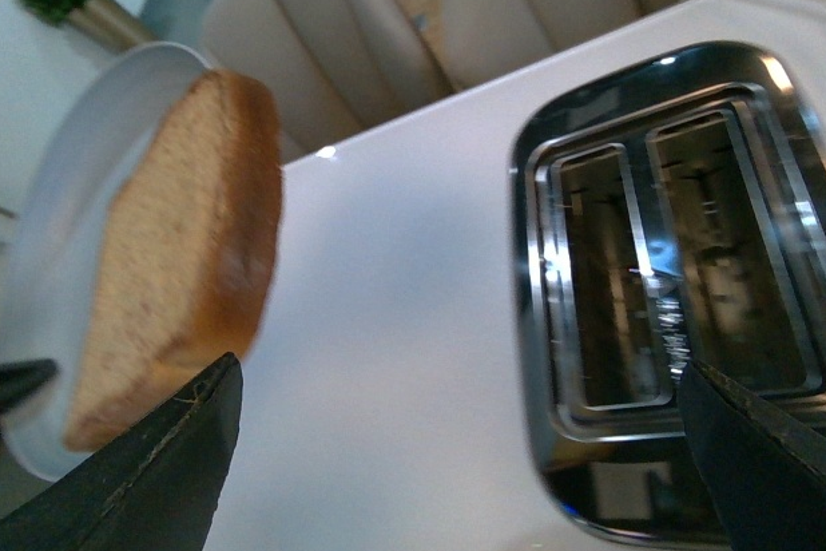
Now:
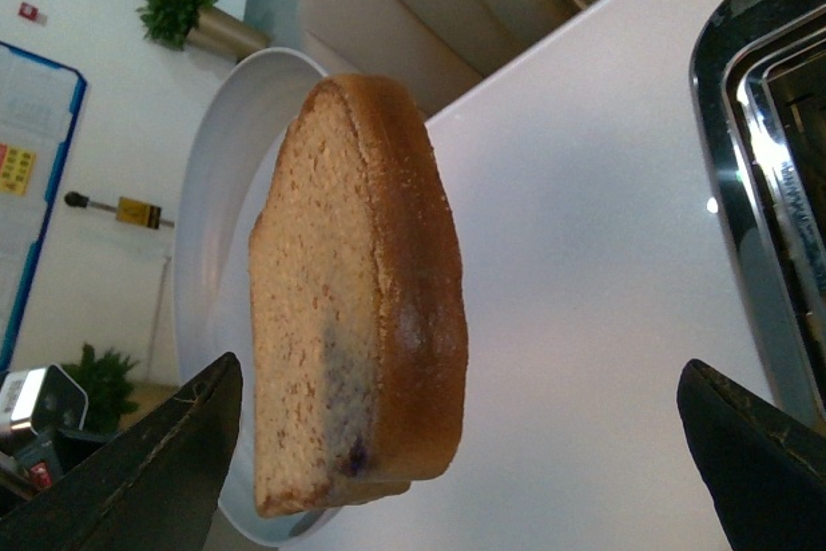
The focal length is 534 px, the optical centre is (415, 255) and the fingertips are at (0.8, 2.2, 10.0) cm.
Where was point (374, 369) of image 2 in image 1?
[204, 273]
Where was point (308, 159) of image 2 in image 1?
[183, 129]
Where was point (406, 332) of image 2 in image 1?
[232, 249]
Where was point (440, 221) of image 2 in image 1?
[273, 182]
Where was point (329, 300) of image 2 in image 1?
[177, 232]
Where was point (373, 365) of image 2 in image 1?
[203, 270]
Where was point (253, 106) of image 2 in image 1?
[133, 95]
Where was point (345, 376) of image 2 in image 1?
[178, 285]
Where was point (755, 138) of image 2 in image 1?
[545, 211]
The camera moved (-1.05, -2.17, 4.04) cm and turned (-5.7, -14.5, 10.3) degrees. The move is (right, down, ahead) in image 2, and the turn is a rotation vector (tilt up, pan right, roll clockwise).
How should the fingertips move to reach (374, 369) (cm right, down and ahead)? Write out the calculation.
In image 1: (204, 273)
Lens distortion: small
With the camera's turn undone = (204, 273) rotated by (5.7, 14.5, -10.3) degrees = (350, 244)
Parallax in y = 244 − 369 = -125 px
Pixels from centre = 244 − 255 = -11 px
Depth = (focal length × move down − pixels from centre × move ahead) / parallax = (534 × (-2.17) − (-11) × 4.04) / (-125) = (-1158.78 − (-44.44)) / (-125) = -1114.34 / (-125) = 8.9 cm
Right of the camera = (x − centre x) × depth / focal length = (374 − 415) × 8.9 / 534 = -0.7 cm
Down from the camera = (y − centre y) × depth / focal length = (369 − 255) × 8.9 / 534 = 1.9 cm
From the fingertips = (right, down, depth) − fingertips = (-0.7, 1.9, 8.9) − (0.8, 2.2, 10.0) = (-1.5, -0.3, -1.1) cm
If I closed now, would that point be between the fingertips? yes
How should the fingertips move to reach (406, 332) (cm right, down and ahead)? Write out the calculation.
In image 1: (232, 249)
Lens distortion: small
With the camera's turn undone = (232, 249) rotated by (5.7, 14.5, -10.3) degrees = (370, 217)
Parallax in y = 217 − 332 = -115 px
Pixels from centre = 217 − 255 = -38 px
Depth = (focal length × move down − pixels from centre × move ahead) / parallax = (534 × (-2.17) − (-38) × 4.04) / (-115) = (-1158.78 − (-153.52)) / (-115) = -1005.26 / (-115) = 8.7 cm
Right of the camera = (x − centre x) × depth / focal length = (406 − 415) × 8.7 / 534 = -0.1 cm
Down from the camera = (y − centre y) × depth / focal length = (332 − 255) × 8.7 / 534 = 1.3 cm
From the fingertips = (right, down, depth) − fingertips = (-0.1, 1.3, 8.7) − (0.8, 2.2, 10.0) = (-0.9, -0.9, -1.3) cm
If I closed now, would that point be between the fingertips? maybe
